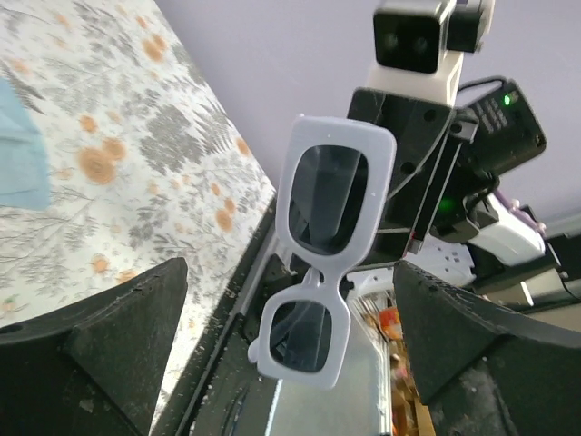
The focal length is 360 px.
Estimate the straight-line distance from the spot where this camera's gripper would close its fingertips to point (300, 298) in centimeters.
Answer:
3.3

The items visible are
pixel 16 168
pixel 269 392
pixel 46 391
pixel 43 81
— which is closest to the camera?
pixel 46 391

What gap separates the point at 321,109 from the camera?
0.729 m

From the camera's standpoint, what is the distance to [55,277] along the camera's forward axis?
0.322m

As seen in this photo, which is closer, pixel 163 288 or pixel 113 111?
pixel 163 288

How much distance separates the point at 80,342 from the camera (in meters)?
0.075

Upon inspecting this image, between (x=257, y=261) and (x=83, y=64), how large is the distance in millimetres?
385

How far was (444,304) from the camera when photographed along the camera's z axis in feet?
0.321

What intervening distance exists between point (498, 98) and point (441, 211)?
10.5cm

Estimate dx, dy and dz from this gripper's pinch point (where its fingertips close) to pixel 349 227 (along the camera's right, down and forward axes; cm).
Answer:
(2.8, -1.7, 1.0)

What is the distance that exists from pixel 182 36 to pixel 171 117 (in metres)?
0.238

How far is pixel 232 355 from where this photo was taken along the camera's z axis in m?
0.483

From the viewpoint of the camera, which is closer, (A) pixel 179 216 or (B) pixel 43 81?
(B) pixel 43 81

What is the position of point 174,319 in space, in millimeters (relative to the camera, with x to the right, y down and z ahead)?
(-45, 38, 135)

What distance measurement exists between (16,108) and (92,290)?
19.5cm

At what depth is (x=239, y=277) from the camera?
22.36 inches

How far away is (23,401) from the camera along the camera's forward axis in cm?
6.2

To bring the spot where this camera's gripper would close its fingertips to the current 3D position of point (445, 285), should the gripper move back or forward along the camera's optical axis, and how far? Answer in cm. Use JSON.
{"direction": "back", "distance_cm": 3.9}

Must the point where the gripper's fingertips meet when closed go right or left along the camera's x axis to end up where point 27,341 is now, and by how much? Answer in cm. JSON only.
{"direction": "left", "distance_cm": 4.4}

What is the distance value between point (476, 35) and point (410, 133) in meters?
0.064

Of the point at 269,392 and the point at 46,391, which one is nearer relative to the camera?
the point at 46,391

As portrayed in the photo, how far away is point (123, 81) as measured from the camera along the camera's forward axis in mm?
496

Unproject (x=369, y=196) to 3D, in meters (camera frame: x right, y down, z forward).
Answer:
(0.033, -0.010, 0.151)

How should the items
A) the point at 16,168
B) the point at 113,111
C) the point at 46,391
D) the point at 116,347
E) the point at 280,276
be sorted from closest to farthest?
the point at 46,391, the point at 116,347, the point at 16,168, the point at 113,111, the point at 280,276

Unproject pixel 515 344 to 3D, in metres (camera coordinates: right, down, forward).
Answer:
(0.043, 0.024, 0.067)

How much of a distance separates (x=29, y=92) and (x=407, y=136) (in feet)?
1.272

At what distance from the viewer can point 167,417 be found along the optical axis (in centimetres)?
37.0
